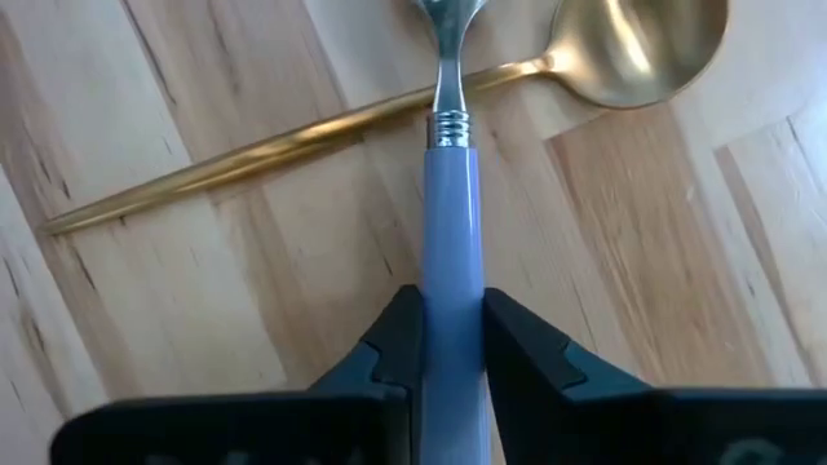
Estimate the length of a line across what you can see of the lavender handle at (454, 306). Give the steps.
Real size ≈ 1.2 cm
Edges: (425, 306), (481, 306)
Size in the image = 481 - 425 = 56 px
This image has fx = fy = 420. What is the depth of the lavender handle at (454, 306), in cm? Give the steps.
Distance from the camera = focal length * real size / size in the image = 420 * 1.2 / 56 = 9.0 cm
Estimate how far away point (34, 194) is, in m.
0.10
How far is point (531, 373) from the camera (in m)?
0.07
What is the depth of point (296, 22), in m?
0.11
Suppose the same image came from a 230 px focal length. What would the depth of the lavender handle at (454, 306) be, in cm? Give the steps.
Distance from the camera = focal length * real size / size in the image = 230 * 1.2 / 56 = 4.9 cm
